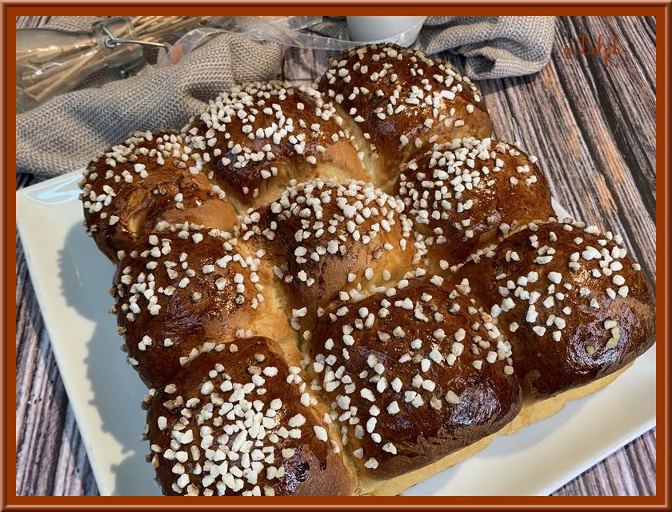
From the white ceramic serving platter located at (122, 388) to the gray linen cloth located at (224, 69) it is 0.222 m.
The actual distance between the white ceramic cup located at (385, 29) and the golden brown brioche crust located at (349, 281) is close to 0.237 m.
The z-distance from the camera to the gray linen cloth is 0.560 m.
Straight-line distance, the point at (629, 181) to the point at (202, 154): 0.280 m.
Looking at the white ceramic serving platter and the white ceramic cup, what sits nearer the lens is the white ceramic serving platter.
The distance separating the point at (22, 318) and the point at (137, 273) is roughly 0.119 m.
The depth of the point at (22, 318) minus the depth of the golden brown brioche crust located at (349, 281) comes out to 0.081 m.
